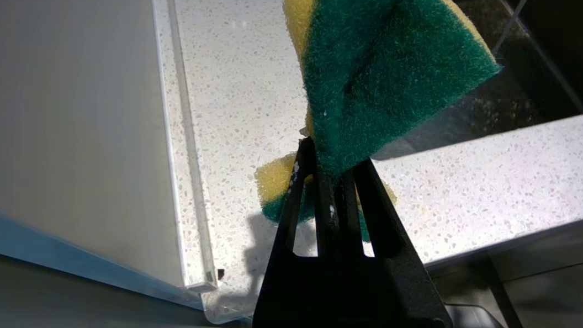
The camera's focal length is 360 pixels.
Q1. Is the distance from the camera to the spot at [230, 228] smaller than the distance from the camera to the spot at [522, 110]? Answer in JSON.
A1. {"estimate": true}

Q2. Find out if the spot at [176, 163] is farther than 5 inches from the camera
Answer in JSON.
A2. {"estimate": true}

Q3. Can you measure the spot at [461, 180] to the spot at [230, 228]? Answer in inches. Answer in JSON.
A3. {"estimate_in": 8.5}

